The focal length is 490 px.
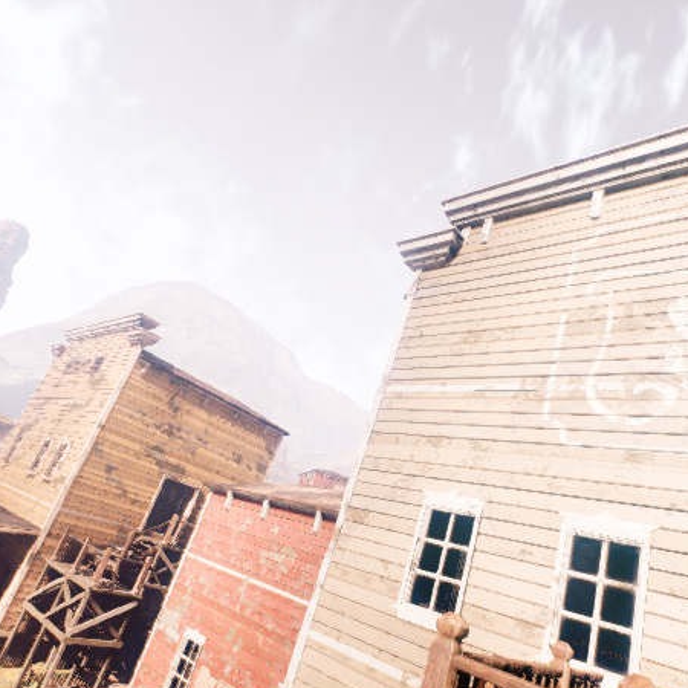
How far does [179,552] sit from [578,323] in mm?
17225

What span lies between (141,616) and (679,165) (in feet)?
59.8

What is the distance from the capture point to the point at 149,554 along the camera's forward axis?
17.8 meters

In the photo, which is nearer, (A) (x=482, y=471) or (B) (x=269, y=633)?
(A) (x=482, y=471)

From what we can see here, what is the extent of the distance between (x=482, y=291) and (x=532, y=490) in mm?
3614

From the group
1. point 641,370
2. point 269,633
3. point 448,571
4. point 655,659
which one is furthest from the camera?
point 269,633

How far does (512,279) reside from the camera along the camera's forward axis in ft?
25.9

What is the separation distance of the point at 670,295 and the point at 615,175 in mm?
2373

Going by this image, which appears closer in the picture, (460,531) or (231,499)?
(460,531)

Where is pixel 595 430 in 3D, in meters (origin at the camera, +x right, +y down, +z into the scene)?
(3.12, 1.08, 5.71)

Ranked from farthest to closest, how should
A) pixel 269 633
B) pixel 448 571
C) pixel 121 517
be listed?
1. pixel 121 517
2. pixel 269 633
3. pixel 448 571

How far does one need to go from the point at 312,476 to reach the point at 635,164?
5101 cm

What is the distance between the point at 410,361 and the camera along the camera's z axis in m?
8.47

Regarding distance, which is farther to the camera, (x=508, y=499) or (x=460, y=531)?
(x=460, y=531)

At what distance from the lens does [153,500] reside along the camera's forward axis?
19843mm

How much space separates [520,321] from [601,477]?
2.76 m

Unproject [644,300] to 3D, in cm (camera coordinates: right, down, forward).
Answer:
(397, -56, 618)

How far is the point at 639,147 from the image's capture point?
7177 millimetres

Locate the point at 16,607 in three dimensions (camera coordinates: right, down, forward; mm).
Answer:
(-10775, 8816, 16512)

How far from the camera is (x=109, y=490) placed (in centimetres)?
1887

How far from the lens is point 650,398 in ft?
17.9

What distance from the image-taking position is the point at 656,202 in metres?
6.84

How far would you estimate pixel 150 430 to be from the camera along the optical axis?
793 inches
